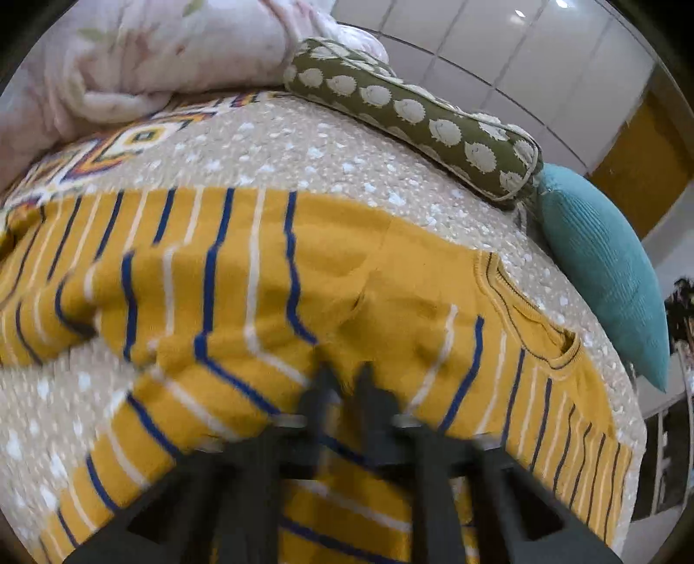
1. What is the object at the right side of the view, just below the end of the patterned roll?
It is a teal cushion.
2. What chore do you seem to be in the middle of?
Folding a piece of clothing
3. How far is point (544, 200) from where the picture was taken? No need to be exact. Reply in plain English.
The picture puts point (544, 200) at a depth of 9 inches.
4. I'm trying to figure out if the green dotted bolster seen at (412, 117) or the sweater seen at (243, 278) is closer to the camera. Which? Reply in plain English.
Between the green dotted bolster seen at (412, 117) and the sweater seen at (243, 278), the one closer to the camera is the sweater.
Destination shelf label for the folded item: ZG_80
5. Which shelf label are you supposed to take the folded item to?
The folded item should go to the shelf labelled ZG_80.
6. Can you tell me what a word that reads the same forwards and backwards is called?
A palindrome
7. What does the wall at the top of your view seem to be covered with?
Pale, glossy tiles
